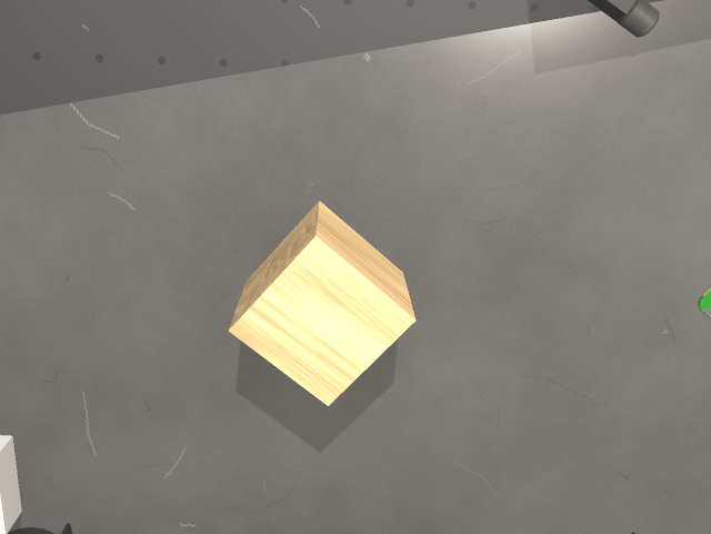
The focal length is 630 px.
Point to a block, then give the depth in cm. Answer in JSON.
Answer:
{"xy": [323, 305], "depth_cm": 18.5}

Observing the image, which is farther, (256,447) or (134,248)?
(256,447)

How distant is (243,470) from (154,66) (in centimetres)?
15.4

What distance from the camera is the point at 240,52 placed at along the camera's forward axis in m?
0.198

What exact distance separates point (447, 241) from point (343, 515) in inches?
4.87

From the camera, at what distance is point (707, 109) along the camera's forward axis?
0.680 ft

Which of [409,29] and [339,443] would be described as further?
[339,443]

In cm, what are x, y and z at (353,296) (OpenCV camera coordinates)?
(0.0, 0.9, 18.4)

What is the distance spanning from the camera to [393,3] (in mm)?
194

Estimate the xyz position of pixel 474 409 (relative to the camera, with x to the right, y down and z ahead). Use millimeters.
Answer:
(46, 55, 245)

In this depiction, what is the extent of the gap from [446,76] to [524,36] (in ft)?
0.088

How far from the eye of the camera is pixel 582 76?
0.664ft

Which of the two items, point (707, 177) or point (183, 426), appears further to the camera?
point (183, 426)

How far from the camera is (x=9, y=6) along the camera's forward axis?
7.54 inches

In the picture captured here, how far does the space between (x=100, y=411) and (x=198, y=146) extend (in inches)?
4.32

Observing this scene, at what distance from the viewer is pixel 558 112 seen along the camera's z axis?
0.677 feet

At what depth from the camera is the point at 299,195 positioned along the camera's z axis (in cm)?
21.4

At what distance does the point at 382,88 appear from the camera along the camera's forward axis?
202mm
